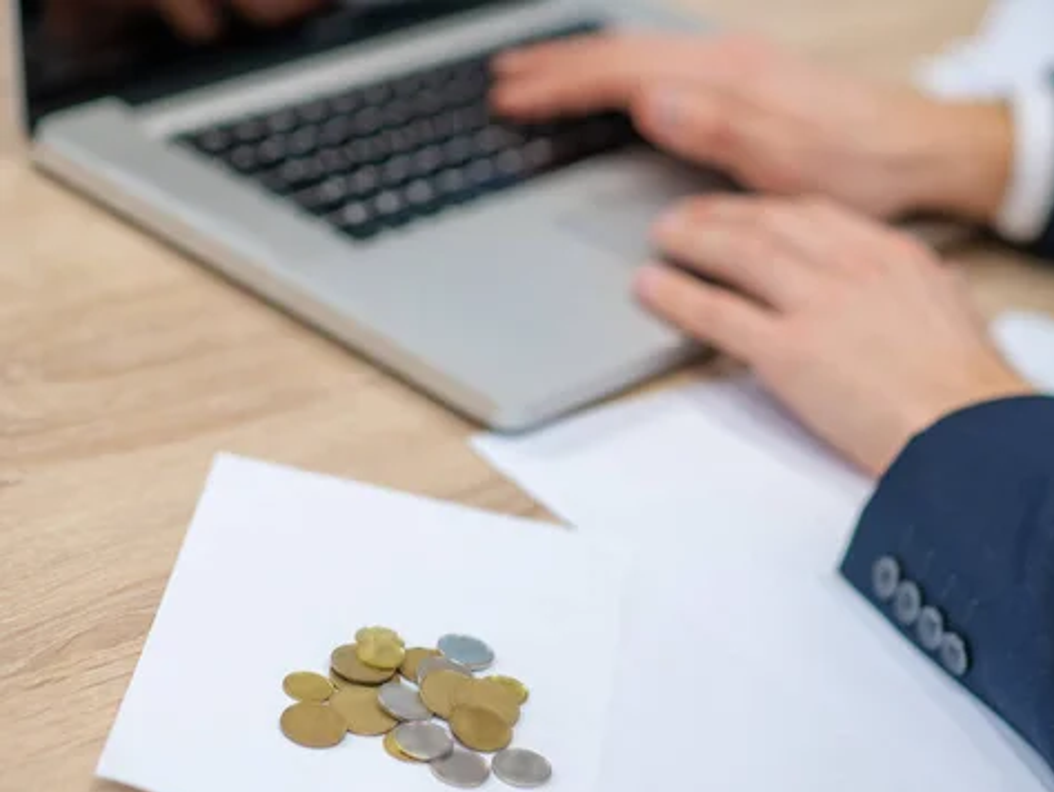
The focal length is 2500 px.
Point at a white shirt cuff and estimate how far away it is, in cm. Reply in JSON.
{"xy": [1035, 159], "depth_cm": 117.5}
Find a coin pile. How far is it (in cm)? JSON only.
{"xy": [419, 708], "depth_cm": 85.8}
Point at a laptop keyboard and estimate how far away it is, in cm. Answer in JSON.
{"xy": [401, 147], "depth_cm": 111.2}
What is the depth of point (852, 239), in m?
1.090
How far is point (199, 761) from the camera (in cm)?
83.0
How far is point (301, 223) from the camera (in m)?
1.048
